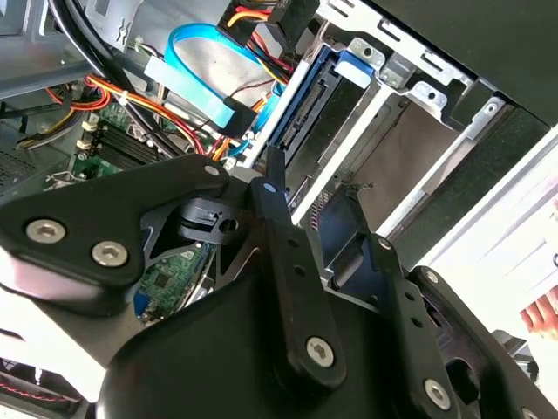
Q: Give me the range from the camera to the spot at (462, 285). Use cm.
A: 40.2 centimetres
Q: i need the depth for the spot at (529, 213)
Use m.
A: 0.350 metres
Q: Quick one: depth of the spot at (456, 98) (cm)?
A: 14.9 centimetres
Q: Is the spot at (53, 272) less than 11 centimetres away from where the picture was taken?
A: yes
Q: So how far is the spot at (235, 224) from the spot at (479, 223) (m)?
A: 0.337 metres
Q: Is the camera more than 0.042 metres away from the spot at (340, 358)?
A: yes
